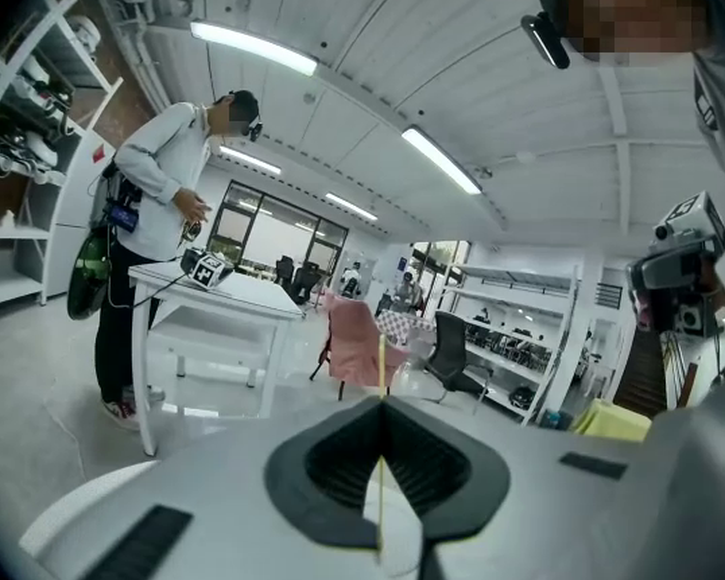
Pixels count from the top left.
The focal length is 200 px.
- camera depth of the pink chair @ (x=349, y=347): 4.3 ft
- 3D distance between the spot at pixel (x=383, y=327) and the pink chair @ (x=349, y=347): 5.2 ft
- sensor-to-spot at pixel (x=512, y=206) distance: 8.3 ft
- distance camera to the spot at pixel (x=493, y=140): 5.3 ft
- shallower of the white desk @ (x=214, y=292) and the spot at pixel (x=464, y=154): The white desk @ (x=214, y=292)
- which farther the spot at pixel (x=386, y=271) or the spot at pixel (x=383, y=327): The spot at pixel (x=386, y=271)
